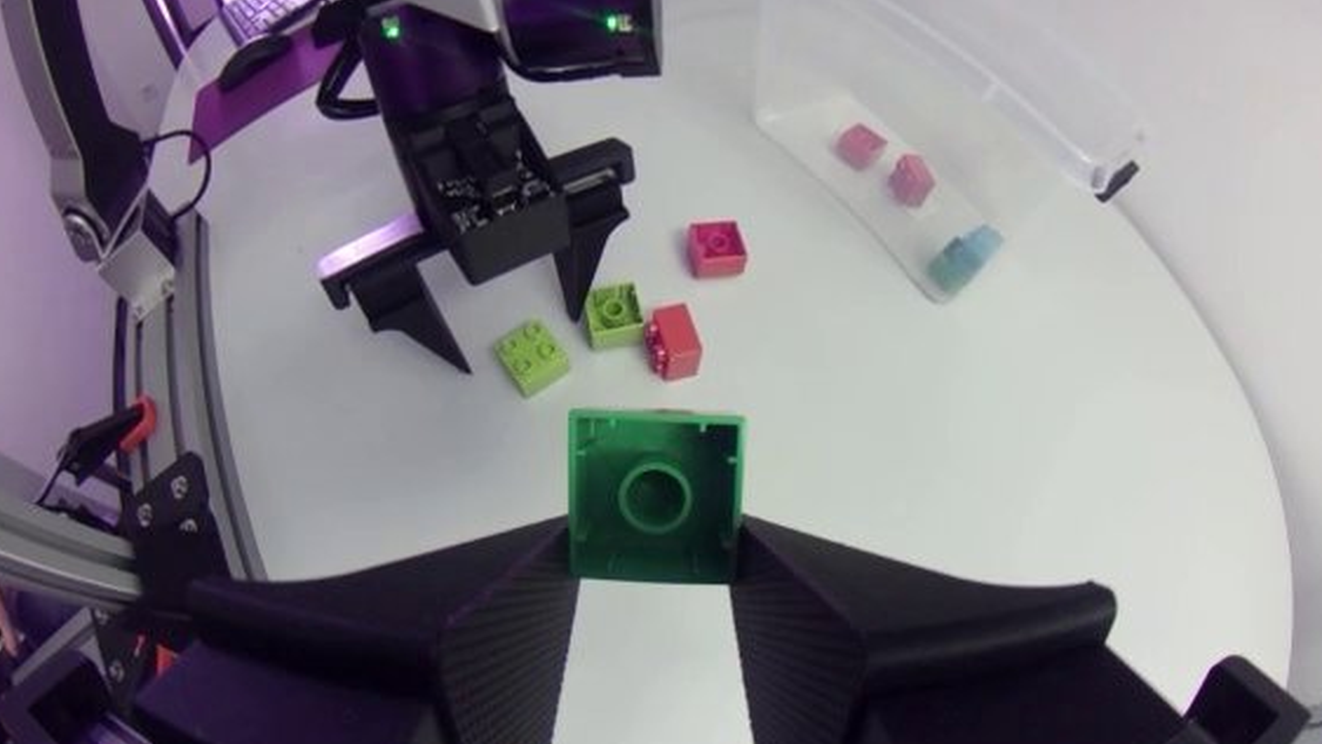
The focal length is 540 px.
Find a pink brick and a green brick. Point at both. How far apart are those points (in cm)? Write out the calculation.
Pink brick: at (912, 181), depth ≈ 30.5 cm
Green brick: at (658, 461), depth ≈ 9.5 cm
Offset across the image ≈ 22.2 cm
Depth offset = 30.5 - 9.5 = 21.0 cm
Straight-line distance = √(offset across the image² + depth offset²) = √(22.2² + 21.0²) = 30.6 cm
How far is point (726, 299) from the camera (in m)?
0.340
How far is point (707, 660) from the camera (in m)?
0.248
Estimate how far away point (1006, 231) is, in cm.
25.4
